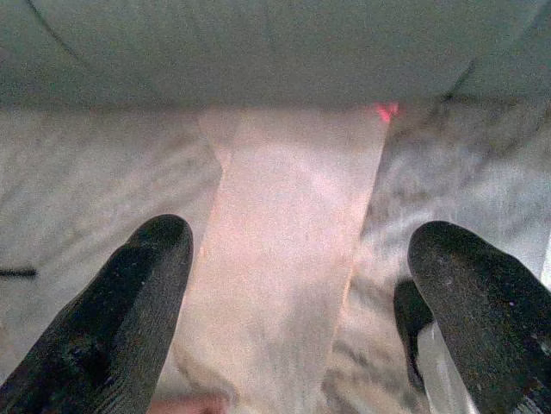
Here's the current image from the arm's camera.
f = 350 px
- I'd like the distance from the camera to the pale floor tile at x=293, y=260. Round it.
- 68 centimetres
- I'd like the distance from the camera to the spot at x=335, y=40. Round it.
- 39 centimetres
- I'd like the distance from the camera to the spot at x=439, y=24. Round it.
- 36 centimetres
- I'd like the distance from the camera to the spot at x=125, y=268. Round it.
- 7 centimetres
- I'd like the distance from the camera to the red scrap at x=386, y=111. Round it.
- 69 centimetres
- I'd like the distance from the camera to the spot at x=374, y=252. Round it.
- 65 centimetres
